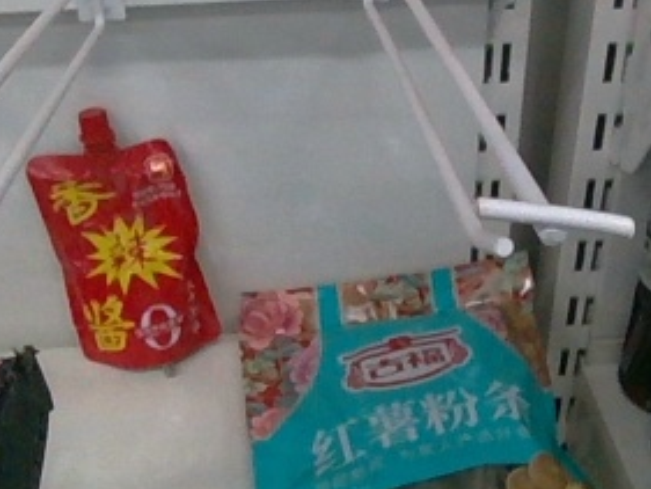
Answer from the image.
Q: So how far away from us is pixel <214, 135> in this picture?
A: 572 mm
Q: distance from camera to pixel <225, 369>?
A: 622 mm
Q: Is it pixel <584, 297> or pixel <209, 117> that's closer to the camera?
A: Pixel <209, 117>
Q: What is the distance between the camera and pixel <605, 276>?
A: 672 mm
